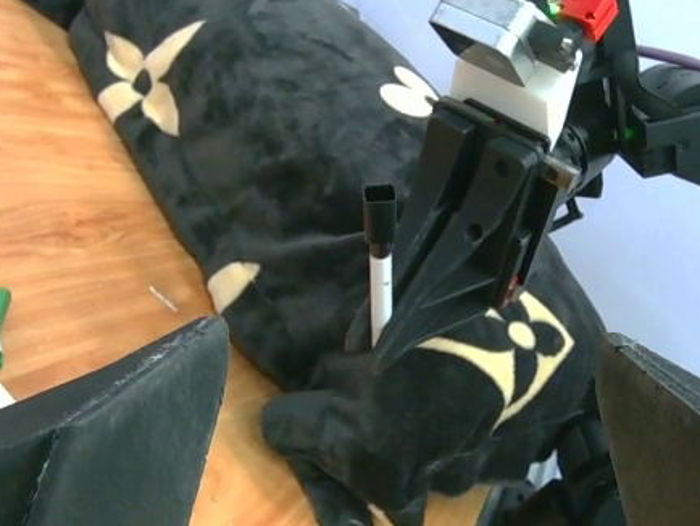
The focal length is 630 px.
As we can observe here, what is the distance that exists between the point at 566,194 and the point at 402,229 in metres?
0.084

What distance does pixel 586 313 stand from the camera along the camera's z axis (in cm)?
51.6

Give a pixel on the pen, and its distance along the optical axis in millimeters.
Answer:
(381, 291), 280 millimeters

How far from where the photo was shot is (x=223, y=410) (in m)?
0.436

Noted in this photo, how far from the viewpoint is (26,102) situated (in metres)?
0.548

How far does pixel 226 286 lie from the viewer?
0.501 meters

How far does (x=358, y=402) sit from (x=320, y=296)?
0.095 meters

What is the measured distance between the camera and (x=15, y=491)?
0.247 ft

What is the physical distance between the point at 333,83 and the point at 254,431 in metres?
0.291

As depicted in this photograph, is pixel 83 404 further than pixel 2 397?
No

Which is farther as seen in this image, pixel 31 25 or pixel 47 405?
pixel 31 25

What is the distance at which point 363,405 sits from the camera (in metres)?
0.391

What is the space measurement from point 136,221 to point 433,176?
31.0cm

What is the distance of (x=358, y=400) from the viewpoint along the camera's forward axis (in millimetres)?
395

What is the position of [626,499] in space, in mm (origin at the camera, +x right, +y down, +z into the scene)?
(55, 47, 120)

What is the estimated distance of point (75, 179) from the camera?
513mm

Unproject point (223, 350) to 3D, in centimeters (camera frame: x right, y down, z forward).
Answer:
(-2.9, 2.0, 15.0)
